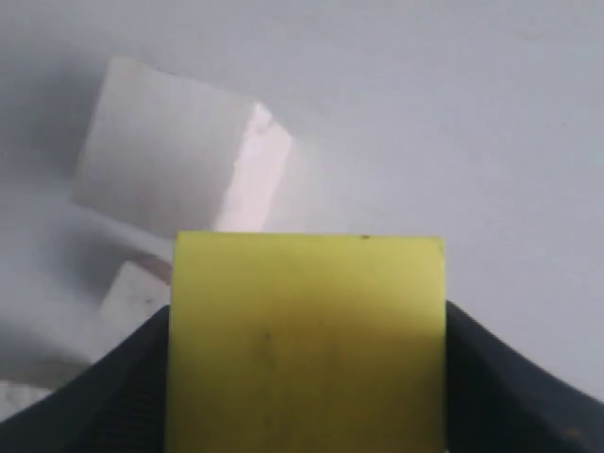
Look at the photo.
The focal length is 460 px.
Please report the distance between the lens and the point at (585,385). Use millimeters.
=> Close to 259 millimeters.
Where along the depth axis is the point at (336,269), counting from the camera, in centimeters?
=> Roughly 9.7 centimeters from the viewpoint.
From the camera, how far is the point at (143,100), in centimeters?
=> It's about 23.2 centimeters away.
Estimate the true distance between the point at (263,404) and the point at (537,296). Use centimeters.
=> They're about 22.5 centimeters apart.
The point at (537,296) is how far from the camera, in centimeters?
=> Around 26.6 centimeters.
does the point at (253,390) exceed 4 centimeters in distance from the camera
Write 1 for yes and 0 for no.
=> 1
